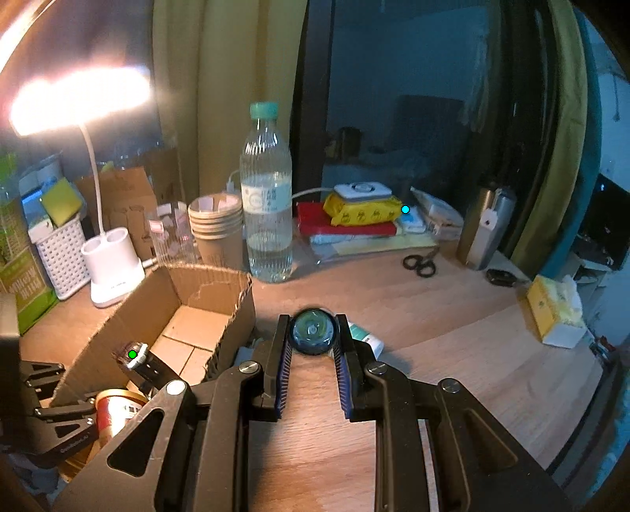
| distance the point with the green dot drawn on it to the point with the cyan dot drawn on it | 52.2 cm. |
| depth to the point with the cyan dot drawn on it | 49.3 cm. |
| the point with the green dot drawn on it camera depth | 12.5 cm. |
